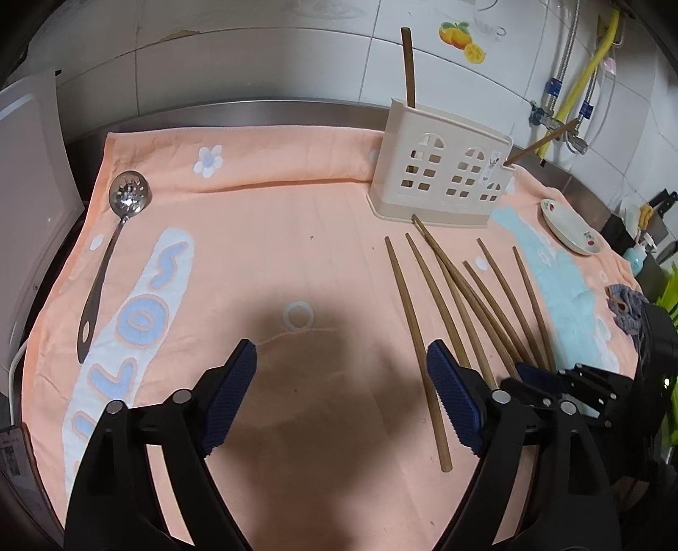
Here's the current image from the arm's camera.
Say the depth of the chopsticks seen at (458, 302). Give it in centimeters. Looks like 24.0 centimeters.
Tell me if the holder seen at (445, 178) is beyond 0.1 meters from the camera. Yes.
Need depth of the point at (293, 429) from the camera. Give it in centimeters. Roughly 14.5 centimeters.
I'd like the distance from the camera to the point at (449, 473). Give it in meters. Close to 0.131 meters.
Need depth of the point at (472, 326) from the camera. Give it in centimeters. 22.2 centimeters or so.
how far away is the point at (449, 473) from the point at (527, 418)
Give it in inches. Just about 4.7 inches.
